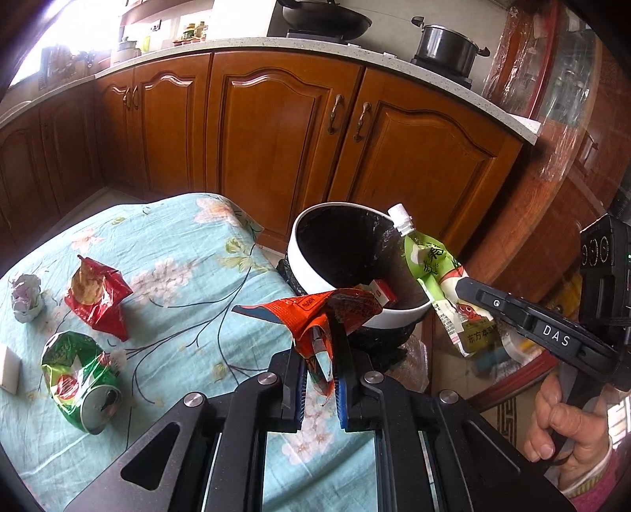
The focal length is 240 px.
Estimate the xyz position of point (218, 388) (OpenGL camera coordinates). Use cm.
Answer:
(-8.3, -9.8, -17.3)

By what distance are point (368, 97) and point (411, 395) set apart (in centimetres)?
64.0

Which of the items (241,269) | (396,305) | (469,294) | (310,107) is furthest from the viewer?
(310,107)

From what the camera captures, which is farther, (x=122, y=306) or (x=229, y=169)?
(x=229, y=169)

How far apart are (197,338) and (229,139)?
68.9cm

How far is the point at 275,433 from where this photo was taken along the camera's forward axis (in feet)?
0.523

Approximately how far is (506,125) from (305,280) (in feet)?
2.104

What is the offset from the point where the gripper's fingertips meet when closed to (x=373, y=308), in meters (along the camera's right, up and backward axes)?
(0.029, 0.015, 0.005)

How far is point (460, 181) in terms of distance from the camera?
56.9 cm

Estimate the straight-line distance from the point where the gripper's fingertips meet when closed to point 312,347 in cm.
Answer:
3.7

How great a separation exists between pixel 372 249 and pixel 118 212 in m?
0.431

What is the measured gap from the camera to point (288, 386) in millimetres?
77

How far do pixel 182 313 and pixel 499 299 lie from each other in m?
0.274

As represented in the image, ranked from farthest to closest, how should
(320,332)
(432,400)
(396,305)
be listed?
(396,305) > (320,332) > (432,400)

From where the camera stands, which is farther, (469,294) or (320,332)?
(469,294)

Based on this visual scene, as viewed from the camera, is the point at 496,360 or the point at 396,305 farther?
the point at 496,360

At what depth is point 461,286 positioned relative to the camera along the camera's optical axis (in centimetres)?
17.0

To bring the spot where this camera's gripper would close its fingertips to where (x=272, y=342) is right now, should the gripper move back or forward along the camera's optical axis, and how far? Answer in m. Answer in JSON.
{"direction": "forward", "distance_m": 0.084}

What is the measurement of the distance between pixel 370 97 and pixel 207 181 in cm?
62.7

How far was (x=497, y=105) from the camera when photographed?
26.57 inches

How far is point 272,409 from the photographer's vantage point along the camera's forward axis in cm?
6.9

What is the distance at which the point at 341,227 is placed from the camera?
0.380 metres

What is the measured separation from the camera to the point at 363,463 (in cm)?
15.0

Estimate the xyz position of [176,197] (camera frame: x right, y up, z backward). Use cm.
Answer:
(-22.8, 11.6, -33.4)

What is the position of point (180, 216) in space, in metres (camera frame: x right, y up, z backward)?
(-0.197, 0.076, -0.302)

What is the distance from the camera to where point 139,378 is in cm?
15.5

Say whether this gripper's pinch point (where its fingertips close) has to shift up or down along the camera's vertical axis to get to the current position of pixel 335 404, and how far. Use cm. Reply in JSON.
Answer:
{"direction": "down", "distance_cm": 7.9}
